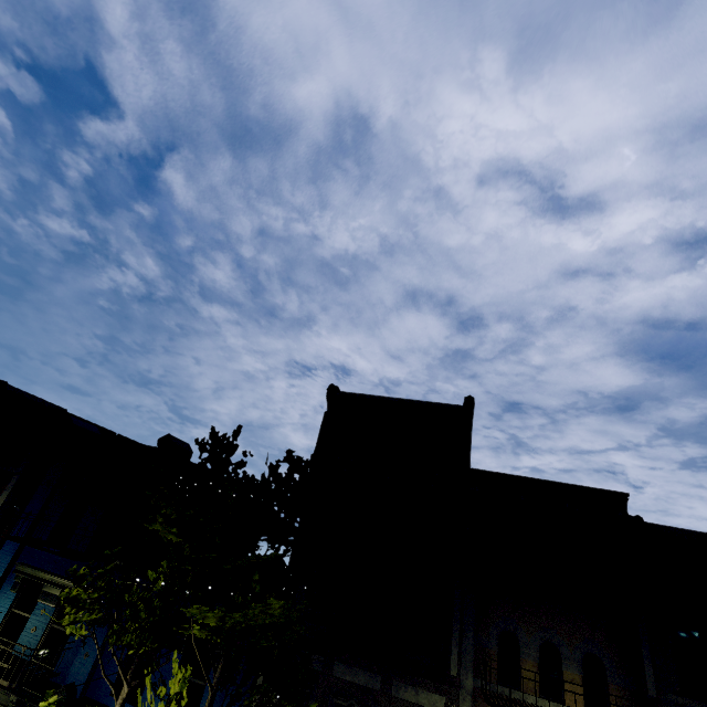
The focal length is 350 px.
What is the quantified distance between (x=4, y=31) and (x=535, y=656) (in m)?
133

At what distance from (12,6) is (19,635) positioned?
4894 inches

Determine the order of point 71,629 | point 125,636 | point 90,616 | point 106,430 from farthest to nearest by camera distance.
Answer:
1. point 106,430
2. point 71,629
3. point 125,636
4. point 90,616

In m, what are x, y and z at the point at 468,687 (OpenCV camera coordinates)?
(2.90, 8.40, 8.88)

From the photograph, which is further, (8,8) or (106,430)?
(8,8)

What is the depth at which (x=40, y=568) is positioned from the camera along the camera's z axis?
488 inches

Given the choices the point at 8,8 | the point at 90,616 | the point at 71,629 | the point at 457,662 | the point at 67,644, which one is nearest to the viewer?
the point at 90,616

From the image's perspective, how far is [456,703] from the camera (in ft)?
28.6

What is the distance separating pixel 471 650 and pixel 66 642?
12.0 meters

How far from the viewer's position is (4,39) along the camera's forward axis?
78875 millimetres

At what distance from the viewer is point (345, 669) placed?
9.50 m

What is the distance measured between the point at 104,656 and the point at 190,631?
6751 mm

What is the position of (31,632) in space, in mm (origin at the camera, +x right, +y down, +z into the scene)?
(-10362, 8976, 11375)

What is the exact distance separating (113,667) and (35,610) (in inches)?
147

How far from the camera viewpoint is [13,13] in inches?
3056

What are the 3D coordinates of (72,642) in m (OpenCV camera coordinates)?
(-8.70, 8.94, 10.94)

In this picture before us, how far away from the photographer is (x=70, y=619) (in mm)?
5789

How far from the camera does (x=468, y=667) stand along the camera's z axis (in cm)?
907

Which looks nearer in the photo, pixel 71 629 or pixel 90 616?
pixel 90 616

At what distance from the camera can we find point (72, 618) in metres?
5.81

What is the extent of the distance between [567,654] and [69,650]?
568 inches

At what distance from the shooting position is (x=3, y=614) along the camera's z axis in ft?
38.9

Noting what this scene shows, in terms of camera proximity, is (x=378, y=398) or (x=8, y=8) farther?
(x=8, y=8)
